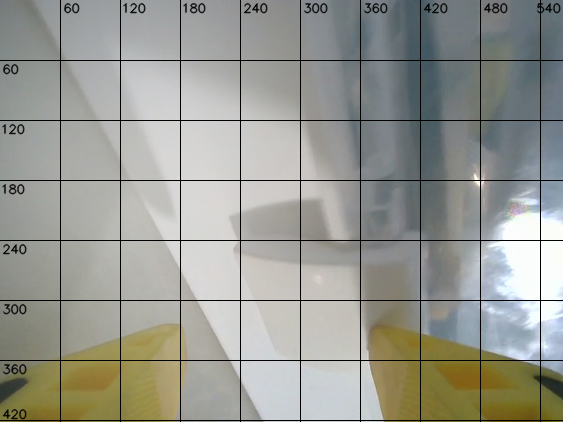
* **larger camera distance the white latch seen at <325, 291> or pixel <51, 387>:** white latch seen at <325, 291>
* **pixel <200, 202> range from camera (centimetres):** 10.7
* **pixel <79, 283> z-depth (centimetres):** 9.4
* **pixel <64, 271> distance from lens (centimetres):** 9.1
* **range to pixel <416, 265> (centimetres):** 8.2
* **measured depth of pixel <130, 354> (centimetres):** 7.2
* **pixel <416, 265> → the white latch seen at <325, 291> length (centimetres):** 2.3
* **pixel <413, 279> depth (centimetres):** 8.3
